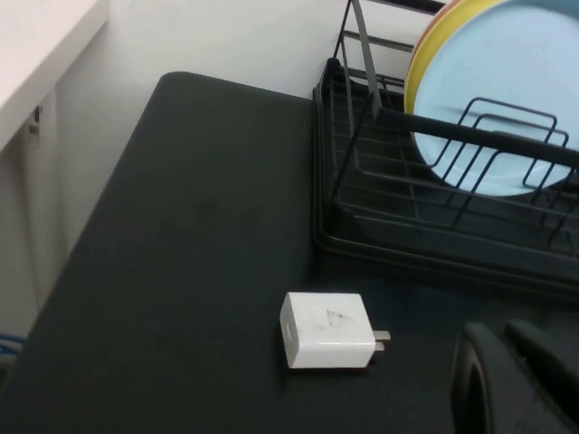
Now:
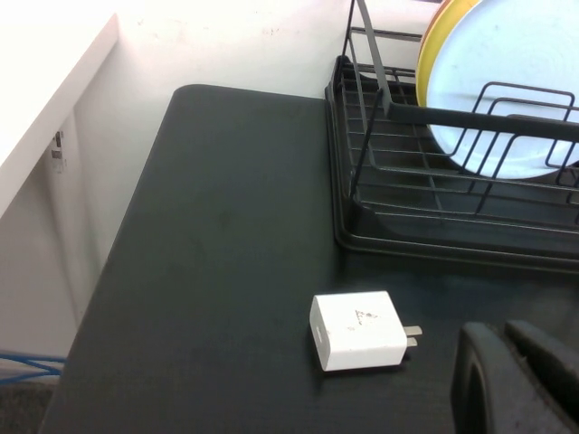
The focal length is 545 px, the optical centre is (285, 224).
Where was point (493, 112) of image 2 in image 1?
[478, 126]
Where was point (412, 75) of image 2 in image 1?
[401, 84]
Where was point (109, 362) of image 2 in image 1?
[71, 343]
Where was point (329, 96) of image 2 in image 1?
[317, 97]
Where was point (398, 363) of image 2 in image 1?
[364, 365]
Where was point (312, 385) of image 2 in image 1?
[276, 382]
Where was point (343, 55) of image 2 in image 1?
[334, 58]
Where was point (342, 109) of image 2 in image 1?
[329, 112]
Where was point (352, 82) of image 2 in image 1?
[341, 86]
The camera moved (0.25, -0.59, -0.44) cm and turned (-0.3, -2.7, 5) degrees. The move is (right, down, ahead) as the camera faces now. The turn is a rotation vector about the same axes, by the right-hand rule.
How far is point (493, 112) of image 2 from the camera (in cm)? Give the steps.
Same point in image 1: (478, 126)
Lens distortion: small
Without the rotation = (478, 126) rotated by (0.3, 2.7, -5) degrees = (498, 103)
Disparity in y = 103 − 112 = -9 px, too small to triangulate
Estimated depth ≈ 51.8 cm
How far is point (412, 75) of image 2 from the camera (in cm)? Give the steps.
Same point in image 1: (401, 84)
Lens distortion: small
Without the rotation = (401, 84) rotated by (0.3, 2.7, -5) degrees = (415, 69)
Disparity in y = 69 − 75 = -6 px, too small to triangulate
Estimated depth ≈ 67.1 cm
